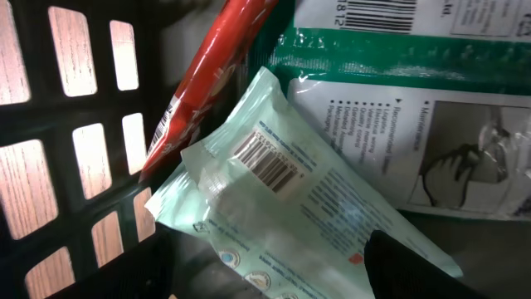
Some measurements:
If the package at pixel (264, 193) were slid straight toward the barcode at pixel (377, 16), would it move left or right across the image? Format: JSON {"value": "right"}
Suppose something hits the package on the side opposite the barcode. Does the package move left or right in the image? Format: JSON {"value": "right"}
